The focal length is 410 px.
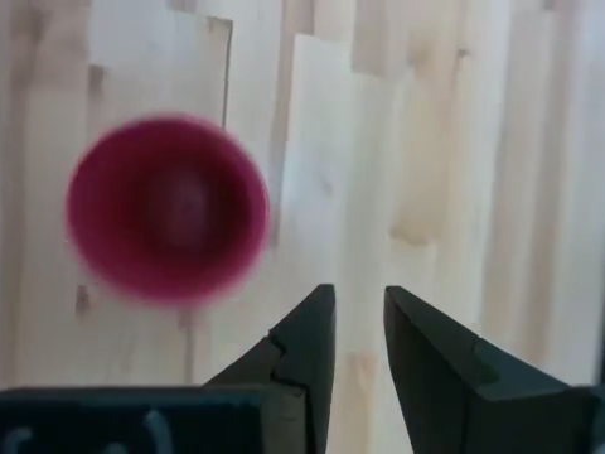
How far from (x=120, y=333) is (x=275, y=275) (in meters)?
0.112

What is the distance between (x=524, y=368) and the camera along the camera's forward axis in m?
0.060

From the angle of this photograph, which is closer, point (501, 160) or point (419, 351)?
point (419, 351)

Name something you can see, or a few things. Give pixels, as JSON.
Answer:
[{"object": "magenta-pink tumbler", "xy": [167, 208]}]

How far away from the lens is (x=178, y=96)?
281 mm

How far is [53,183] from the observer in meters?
0.268

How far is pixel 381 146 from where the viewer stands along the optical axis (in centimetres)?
31.4

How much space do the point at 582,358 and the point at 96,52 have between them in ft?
1.561

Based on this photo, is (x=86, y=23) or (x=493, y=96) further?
(x=493, y=96)

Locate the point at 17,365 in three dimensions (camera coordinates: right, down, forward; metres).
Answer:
(-0.184, 0.089, 0.270)

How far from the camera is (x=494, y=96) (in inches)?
13.12

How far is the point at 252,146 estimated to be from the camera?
29.3 cm

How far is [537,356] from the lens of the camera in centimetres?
35.9

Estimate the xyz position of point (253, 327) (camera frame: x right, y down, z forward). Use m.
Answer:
(-0.035, 0.074, 0.302)

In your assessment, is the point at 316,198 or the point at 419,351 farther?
the point at 316,198

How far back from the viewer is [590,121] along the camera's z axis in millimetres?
356

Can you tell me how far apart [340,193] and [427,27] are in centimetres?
15.0

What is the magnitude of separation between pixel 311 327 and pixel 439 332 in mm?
24
